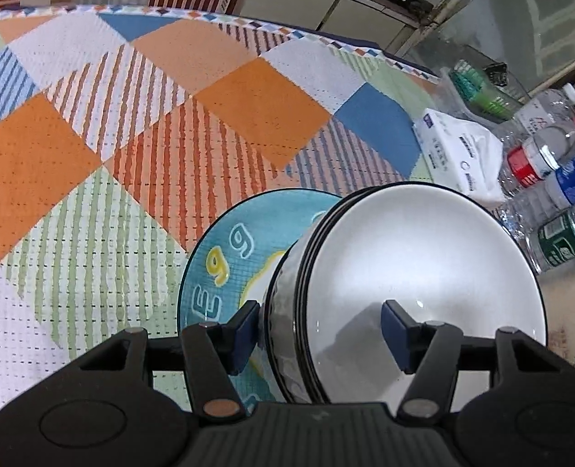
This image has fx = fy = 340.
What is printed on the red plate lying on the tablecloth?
The plate is blue rather than red, and it has yellow shapes on it.

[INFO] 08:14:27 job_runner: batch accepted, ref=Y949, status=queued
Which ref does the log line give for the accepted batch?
The log line gives the ref as Y949.

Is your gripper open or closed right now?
Partly open

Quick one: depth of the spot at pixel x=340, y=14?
The range from the camera to the spot at pixel x=340, y=14 is 44.0 inches.

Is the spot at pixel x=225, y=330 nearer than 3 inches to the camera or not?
no

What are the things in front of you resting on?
A table with a colourful patterned tablecloth

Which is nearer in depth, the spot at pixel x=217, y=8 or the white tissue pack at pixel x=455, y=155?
In the comparison between the spot at pixel x=217, y=8 and the white tissue pack at pixel x=455, y=155, the closer to the camera is the white tissue pack at pixel x=455, y=155.

